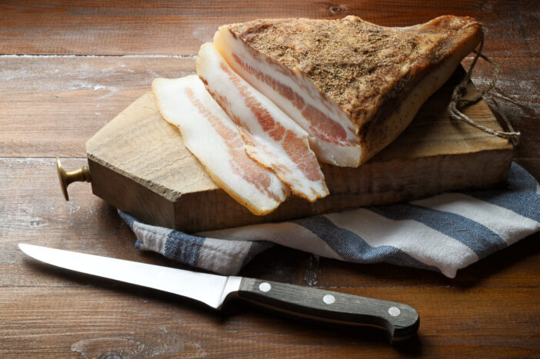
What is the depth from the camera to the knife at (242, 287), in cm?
75.0
